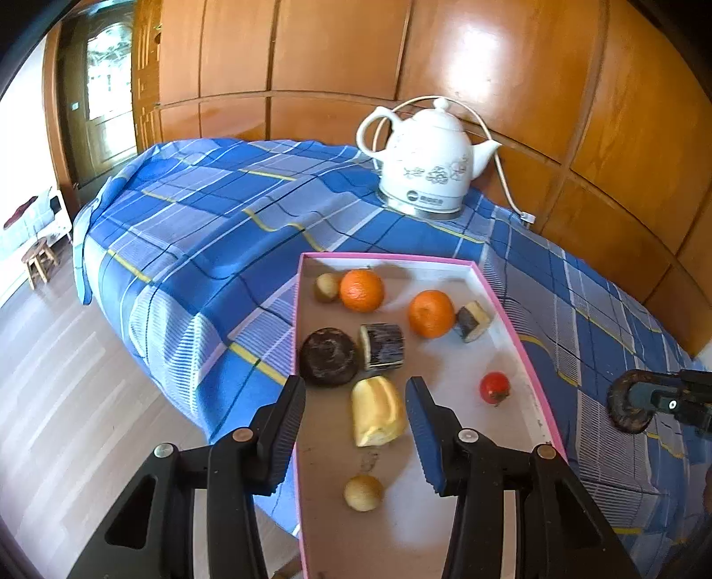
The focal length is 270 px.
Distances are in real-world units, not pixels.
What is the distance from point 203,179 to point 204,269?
32.6 cm

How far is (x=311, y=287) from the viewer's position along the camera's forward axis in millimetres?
257

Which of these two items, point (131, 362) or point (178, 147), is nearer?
point (178, 147)

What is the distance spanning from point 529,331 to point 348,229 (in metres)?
0.255

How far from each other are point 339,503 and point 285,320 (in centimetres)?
15.7

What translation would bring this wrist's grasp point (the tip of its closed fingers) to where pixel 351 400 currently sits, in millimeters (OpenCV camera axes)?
(-1, 30, 61)

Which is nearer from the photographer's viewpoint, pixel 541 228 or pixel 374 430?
pixel 374 430

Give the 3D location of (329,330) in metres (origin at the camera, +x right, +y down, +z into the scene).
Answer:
(-0.018, 0.015, 0.201)

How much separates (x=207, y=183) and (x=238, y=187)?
0.276 ft

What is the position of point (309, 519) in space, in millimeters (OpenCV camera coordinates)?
(-27, 127, 129)

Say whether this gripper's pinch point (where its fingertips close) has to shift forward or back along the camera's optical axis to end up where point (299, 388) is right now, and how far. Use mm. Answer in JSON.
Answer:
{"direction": "back", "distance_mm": 25}

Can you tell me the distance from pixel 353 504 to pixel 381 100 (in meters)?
0.686

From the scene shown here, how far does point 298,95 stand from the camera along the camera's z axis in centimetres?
54.5

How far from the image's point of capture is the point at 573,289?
1.159ft

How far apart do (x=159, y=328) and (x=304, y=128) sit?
0.646m

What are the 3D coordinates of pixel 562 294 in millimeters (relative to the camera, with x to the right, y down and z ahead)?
(324, -25, 333)

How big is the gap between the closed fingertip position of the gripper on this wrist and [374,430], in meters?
0.041

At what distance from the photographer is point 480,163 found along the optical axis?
0.365 metres

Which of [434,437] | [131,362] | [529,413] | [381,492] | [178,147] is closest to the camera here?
[434,437]

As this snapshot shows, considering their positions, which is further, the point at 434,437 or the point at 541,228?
the point at 541,228

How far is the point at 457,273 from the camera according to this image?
287mm

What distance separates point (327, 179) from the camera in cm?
43.6

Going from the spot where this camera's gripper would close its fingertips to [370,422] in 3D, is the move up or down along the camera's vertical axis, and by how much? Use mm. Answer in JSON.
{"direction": "down", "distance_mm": 32}

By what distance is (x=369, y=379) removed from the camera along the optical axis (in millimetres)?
183

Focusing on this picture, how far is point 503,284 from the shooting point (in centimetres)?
28.8

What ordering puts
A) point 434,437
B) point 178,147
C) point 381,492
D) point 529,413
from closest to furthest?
1. point 434,437
2. point 381,492
3. point 529,413
4. point 178,147

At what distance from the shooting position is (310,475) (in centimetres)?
15.0
